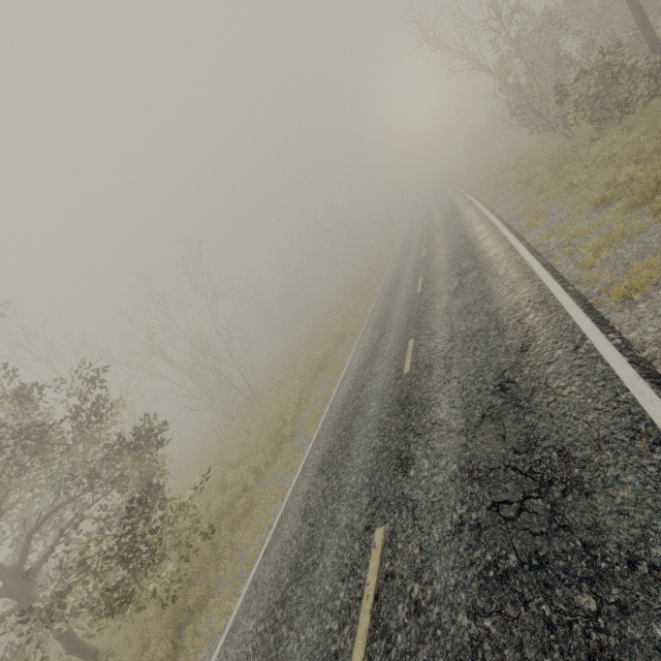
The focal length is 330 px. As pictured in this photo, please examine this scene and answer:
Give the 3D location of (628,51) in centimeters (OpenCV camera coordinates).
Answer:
(902, -845, 1000)

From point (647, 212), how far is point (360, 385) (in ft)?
24.9

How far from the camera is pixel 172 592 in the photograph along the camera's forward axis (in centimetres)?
845

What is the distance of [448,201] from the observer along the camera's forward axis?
2883 cm

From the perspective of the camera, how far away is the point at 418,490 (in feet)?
16.1

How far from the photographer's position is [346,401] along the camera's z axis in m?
10.1

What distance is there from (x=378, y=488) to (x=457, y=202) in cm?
2440

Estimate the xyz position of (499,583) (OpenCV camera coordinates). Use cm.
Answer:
(163, 244, 319)

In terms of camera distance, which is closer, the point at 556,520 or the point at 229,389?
the point at 556,520

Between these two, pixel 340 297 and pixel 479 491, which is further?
pixel 340 297

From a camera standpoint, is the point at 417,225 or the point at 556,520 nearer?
the point at 556,520

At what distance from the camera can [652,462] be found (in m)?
3.10

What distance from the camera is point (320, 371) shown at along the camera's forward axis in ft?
54.3

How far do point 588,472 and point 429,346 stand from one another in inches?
206

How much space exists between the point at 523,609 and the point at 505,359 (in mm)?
3780

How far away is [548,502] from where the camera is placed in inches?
136

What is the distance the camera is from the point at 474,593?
3.27 meters

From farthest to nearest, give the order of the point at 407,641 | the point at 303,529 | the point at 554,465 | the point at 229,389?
1. the point at 229,389
2. the point at 303,529
3. the point at 554,465
4. the point at 407,641

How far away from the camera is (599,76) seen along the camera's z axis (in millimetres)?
10305

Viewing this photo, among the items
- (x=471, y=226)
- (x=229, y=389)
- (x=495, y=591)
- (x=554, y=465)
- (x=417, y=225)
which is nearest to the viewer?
(x=495, y=591)

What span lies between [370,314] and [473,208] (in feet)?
28.5

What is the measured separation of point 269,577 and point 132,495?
288 inches
